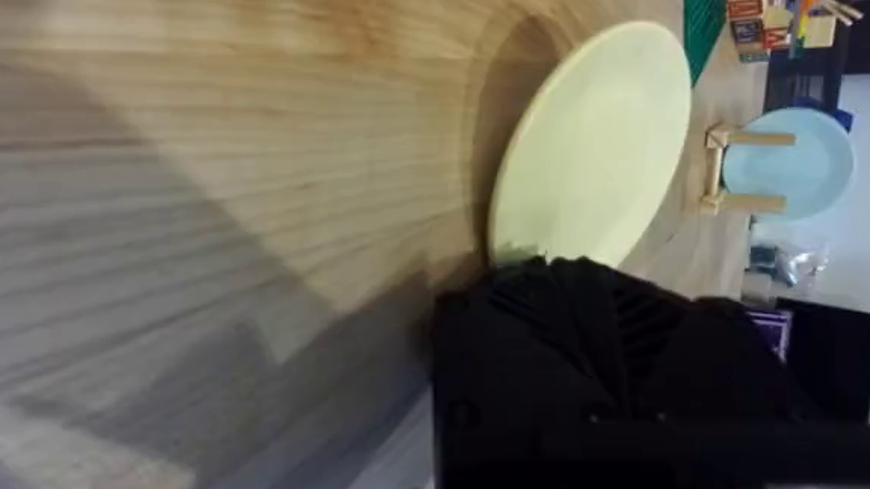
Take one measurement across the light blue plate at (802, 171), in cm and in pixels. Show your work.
Actual size ≈ 11.4 cm
Opposite edges: (748, 123), (833, 203)
Size in pixels = √((833 - 748)² + (203 - 123)²) = 117 px
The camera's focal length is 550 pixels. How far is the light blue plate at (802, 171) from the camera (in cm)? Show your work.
Distance from the camera = focal length · actual size / size in pixels = 550 · 11.4 / 117 = 53.6 cm
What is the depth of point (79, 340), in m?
0.087
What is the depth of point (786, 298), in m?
2.291
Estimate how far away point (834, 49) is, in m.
1.663
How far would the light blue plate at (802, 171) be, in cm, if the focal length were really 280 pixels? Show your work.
Distance from the camera = focal length · actual size / size in pixels = 280 · 11.4 / 117 = 27.3 cm
